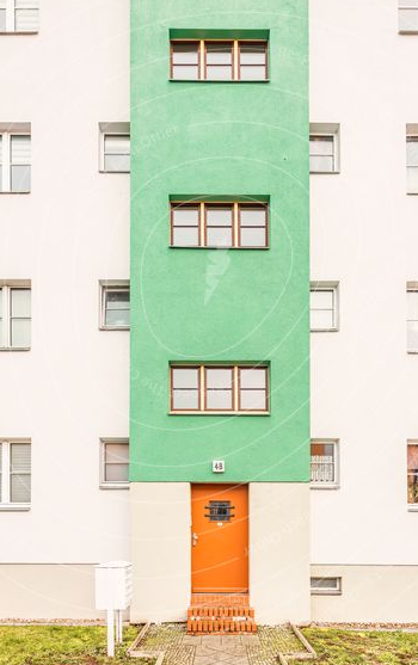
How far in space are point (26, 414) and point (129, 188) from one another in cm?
438

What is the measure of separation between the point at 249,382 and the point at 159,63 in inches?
228

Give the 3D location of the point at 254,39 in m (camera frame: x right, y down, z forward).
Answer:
(0.82, -5.24, 12.21)

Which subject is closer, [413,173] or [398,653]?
[398,653]

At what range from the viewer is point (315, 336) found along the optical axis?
12.2 metres

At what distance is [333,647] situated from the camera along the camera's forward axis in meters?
10.3

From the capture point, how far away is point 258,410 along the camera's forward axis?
39.3ft

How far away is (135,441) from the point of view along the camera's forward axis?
11851 mm

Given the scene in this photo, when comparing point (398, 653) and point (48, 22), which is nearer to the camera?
point (398, 653)

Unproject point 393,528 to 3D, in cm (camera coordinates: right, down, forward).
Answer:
(319, 337, 1208)

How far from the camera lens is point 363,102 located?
1223cm

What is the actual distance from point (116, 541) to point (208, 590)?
5.82 feet

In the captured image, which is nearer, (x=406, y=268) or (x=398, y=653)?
(x=398, y=653)

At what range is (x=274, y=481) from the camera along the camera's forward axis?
11.8 meters

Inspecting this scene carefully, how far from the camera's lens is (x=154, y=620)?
1166cm

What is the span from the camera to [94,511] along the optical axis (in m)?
12.2

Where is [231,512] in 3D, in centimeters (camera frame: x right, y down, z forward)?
(38, 308, 1199)

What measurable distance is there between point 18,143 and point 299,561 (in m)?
8.84

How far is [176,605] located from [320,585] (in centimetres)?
252

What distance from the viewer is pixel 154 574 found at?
11.8 meters

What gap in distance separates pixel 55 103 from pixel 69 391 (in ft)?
16.9
